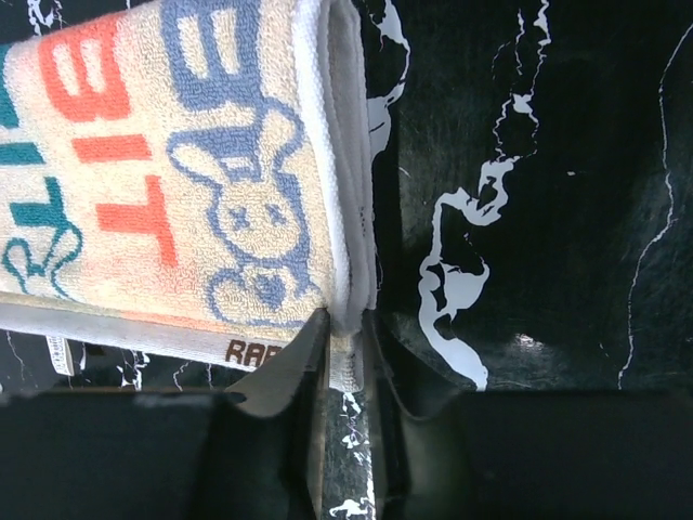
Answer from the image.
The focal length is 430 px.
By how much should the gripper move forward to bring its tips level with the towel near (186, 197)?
About 36 millimetres.
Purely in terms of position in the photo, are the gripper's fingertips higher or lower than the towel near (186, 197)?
Lower.
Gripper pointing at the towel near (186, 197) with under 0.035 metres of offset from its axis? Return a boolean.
False
